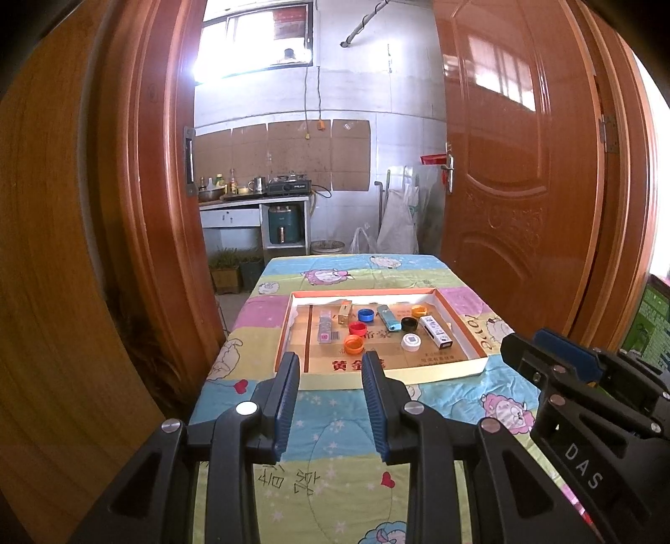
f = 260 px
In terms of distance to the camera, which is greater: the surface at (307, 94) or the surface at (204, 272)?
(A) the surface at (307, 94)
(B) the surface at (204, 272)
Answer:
(A) the surface at (307, 94)
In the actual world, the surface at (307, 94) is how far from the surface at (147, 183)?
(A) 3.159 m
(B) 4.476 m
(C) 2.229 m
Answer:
(C) 2.229 m
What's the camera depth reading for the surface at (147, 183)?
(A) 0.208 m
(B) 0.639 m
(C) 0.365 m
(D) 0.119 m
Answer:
(A) 0.208 m
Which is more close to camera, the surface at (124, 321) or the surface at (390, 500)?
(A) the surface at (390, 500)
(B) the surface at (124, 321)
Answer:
(A) the surface at (390, 500)
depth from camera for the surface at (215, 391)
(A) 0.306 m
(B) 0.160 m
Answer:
(A) 0.306 m
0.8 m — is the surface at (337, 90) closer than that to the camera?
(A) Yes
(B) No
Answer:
(B) No
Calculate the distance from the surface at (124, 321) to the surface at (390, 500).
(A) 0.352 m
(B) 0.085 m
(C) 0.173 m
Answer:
(A) 0.352 m
